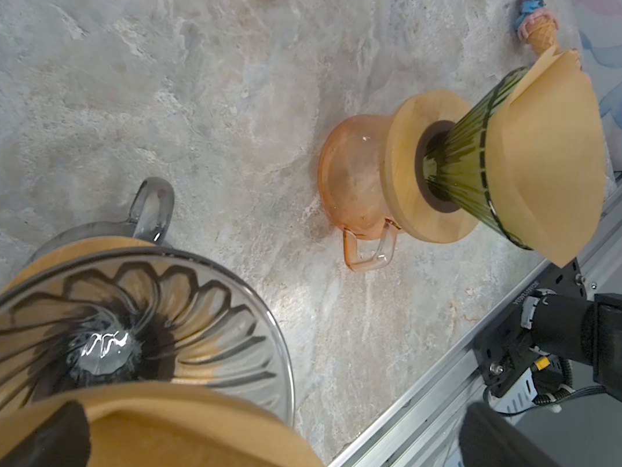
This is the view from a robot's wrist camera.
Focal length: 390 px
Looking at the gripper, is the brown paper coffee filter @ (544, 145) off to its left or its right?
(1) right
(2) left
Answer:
1
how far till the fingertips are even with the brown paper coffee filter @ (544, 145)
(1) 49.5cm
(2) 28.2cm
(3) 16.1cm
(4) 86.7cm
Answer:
3
